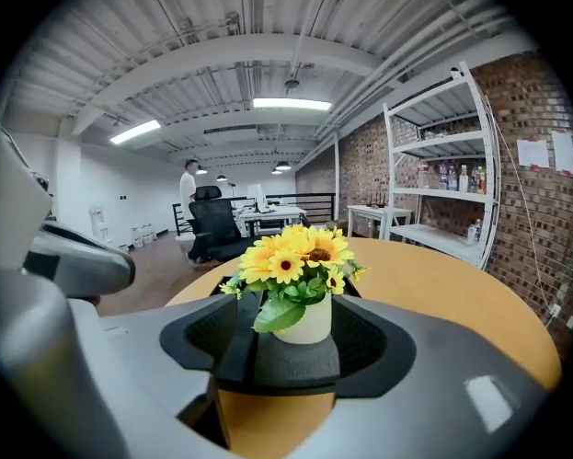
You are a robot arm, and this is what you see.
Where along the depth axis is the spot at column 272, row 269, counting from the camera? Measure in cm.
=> 14.6 centimetres
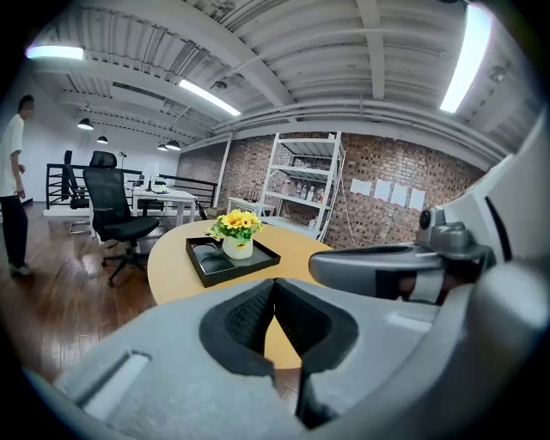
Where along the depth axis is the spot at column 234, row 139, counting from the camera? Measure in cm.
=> 342.7 centimetres
